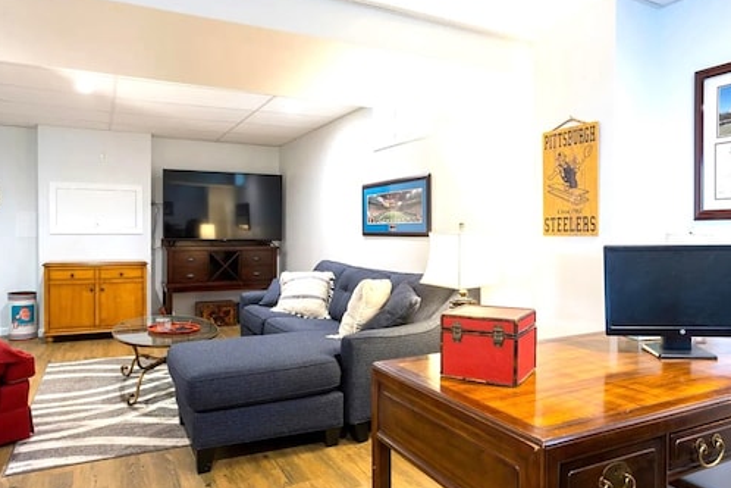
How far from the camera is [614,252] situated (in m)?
1.97

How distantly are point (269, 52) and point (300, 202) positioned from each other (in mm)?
3824

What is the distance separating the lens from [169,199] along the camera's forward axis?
6214mm

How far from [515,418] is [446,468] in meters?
0.28

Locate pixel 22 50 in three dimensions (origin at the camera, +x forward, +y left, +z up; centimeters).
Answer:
(263, 162, 91)

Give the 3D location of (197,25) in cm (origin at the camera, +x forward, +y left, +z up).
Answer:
(237, 72, 93)

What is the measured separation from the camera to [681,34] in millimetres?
2476

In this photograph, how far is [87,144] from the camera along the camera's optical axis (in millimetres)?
5947

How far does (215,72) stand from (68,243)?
382 cm

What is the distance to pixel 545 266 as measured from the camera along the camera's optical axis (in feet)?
9.25

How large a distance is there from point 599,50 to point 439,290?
5.56 feet

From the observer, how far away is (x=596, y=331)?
8.24ft

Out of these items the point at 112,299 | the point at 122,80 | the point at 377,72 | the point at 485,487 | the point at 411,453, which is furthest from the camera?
the point at 112,299

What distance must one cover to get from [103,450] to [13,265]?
3891 mm

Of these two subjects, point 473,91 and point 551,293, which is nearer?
point 551,293

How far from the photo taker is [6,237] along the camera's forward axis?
5929mm

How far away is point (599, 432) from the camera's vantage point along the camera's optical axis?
128 centimetres

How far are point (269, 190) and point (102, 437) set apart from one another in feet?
13.1

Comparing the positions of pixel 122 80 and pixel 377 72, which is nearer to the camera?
pixel 377 72

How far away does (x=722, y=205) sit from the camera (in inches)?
90.6

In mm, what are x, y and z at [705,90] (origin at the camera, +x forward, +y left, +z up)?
(2362, -1449, 654)

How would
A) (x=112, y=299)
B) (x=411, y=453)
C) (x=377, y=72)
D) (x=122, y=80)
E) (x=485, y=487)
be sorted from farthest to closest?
(x=112, y=299), (x=122, y=80), (x=377, y=72), (x=411, y=453), (x=485, y=487)

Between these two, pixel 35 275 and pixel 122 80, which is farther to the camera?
pixel 35 275
